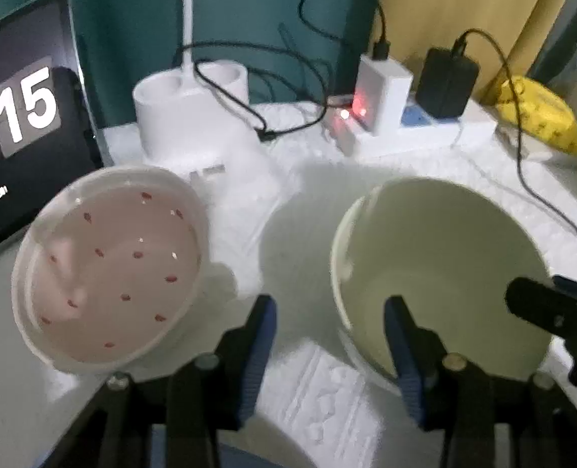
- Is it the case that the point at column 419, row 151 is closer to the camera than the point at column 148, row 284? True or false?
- False
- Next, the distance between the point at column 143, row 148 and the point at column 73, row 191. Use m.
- 0.095 m
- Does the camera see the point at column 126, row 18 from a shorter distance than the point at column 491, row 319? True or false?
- False
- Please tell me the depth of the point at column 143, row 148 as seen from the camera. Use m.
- 0.239 m
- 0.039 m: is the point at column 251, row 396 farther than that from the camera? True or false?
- True
